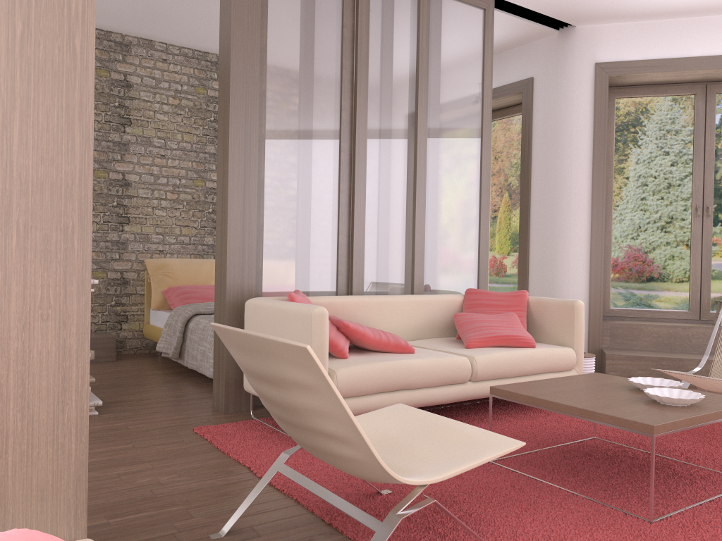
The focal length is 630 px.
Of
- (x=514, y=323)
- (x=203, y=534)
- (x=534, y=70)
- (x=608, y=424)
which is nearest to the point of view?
(x=203, y=534)

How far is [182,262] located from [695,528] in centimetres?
531

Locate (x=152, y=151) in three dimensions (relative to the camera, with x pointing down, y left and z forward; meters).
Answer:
(-1.23, 2.16, 6.48)

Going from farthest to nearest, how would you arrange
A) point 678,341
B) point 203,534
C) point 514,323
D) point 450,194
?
point 678,341, point 450,194, point 514,323, point 203,534

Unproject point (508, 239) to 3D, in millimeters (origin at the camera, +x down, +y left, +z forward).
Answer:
(-349, -1637, 6962)

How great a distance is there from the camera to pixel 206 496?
2579 millimetres

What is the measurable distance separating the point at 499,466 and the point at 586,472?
406 millimetres

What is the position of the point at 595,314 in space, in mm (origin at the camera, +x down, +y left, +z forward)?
(408, -2170, 5788)

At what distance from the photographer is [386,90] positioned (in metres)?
4.72

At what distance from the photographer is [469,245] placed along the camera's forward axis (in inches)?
204

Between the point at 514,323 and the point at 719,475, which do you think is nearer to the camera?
the point at 719,475

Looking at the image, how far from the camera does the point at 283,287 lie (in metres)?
4.32

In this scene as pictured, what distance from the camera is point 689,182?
5930 millimetres

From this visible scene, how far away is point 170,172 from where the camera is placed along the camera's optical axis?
6.60m

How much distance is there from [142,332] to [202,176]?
1774 millimetres

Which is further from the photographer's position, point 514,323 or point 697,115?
point 697,115

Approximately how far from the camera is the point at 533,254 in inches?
246

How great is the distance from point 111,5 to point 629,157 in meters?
5.03

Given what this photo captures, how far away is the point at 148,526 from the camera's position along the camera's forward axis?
2.28m

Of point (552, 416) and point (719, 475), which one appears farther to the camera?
point (552, 416)

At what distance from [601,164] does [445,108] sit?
175 centimetres

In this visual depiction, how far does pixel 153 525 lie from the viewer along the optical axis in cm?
229

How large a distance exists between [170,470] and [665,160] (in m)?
5.28
